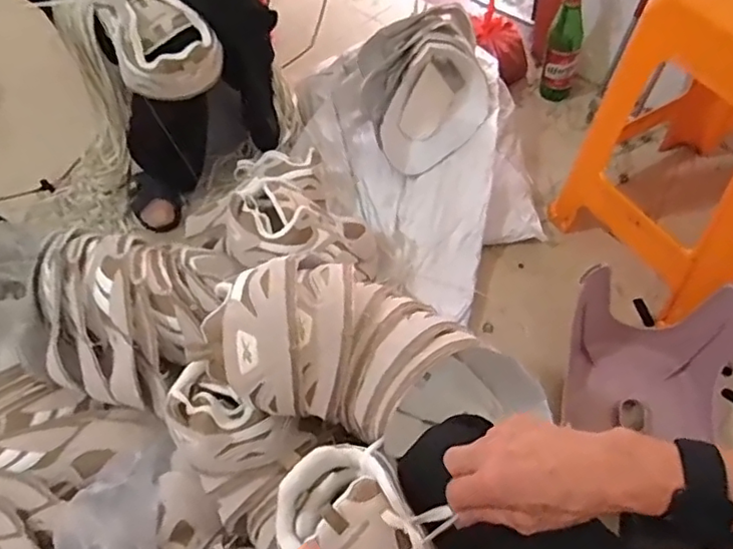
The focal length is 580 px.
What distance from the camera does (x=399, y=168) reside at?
1.076m

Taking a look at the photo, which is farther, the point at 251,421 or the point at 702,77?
the point at 702,77

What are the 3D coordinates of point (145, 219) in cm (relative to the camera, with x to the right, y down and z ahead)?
(-43.6, -10.9, 119.6)

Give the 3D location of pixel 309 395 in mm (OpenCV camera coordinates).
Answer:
(-54, 117, 570)

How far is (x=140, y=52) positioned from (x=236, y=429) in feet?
1.951

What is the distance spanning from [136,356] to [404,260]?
1.566 ft

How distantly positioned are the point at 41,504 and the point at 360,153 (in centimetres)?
75.4

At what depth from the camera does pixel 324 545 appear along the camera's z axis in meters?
0.469

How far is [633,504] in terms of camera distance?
349mm

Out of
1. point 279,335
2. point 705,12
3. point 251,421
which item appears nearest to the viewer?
point 279,335

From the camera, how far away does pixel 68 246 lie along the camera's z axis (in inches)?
32.66

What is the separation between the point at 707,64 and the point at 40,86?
1480mm

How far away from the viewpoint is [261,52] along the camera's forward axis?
42.50 inches

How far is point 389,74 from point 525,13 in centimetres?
67.1

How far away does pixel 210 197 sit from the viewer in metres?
1.224

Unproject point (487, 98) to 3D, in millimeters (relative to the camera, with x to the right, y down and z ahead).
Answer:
(240, -346, 1130)

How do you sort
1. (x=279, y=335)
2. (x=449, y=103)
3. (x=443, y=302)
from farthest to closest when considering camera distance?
(x=449, y=103), (x=443, y=302), (x=279, y=335)

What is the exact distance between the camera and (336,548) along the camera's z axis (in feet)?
1.537

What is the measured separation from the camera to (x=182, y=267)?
2.642 ft

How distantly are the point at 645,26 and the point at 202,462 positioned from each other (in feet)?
2.569

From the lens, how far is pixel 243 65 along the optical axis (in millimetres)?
1109

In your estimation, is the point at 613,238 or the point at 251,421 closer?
the point at 251,421
